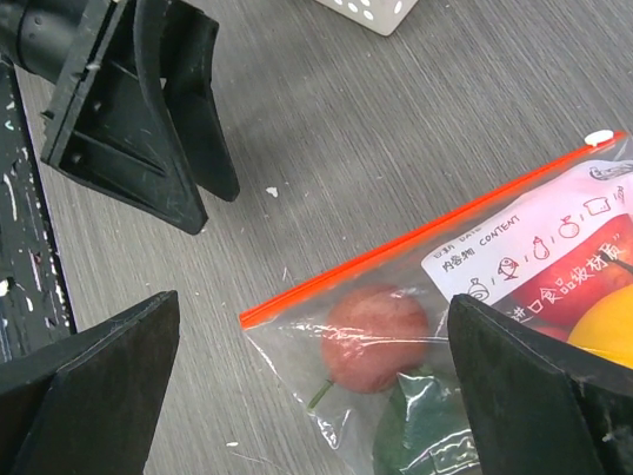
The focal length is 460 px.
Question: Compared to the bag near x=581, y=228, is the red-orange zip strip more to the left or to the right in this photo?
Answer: left

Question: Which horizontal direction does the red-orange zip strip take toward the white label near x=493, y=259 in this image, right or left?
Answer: right

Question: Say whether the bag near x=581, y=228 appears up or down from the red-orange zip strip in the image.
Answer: up

